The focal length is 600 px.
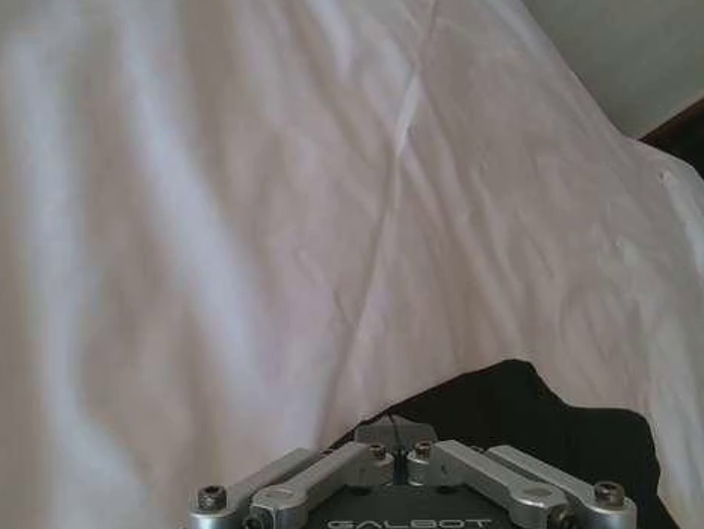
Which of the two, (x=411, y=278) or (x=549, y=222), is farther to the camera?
(x=549, y=222)

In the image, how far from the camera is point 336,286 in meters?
0.305

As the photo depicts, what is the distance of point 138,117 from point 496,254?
304mm

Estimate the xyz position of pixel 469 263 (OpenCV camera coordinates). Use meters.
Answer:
(0.087, 0.000, 0.444)

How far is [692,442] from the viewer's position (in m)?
0.590

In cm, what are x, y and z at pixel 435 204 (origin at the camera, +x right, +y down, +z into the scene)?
(6.1, -4.3, 43.9)

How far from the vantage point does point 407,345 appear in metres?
0.320

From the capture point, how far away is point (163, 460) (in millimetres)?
201

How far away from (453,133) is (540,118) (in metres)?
0.304

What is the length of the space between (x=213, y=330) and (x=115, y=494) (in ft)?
0.258

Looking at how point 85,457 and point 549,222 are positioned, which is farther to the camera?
point 549,222

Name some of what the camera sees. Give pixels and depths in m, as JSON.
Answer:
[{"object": "black cloth", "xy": [553, 396], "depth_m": 0.405}]

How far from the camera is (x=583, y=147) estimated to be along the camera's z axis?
35.39 inches

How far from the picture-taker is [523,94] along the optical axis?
30.87 inches

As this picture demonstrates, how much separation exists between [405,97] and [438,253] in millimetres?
162

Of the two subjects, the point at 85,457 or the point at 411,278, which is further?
the point at 411,278

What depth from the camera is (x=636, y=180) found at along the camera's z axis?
113.9 centimetres

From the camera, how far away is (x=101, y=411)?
0.196 m
